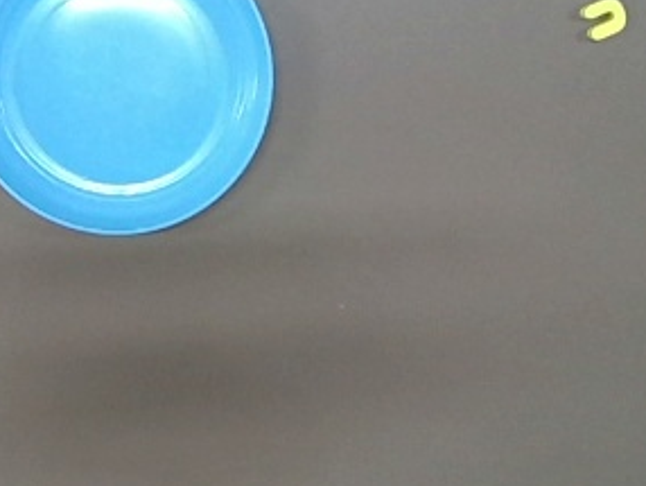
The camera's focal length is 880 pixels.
How far back from the lens is the point at <396, 202>? Roughly is fine. Approximately 0.59 m.
What's the distance from my viewpoint to the point at <385, 204>? Roughly is fine. Approximately 0.59 m.
Depth to the point at <418, 209>, please. Roughly is fine. Approximately 0.59 m.
Range to the point at <319, 231>? Roughly is fine. Approximately 0.59 m.
Tell me if the point at <441, 274> is nearer to the camera than 0.4 m. No.
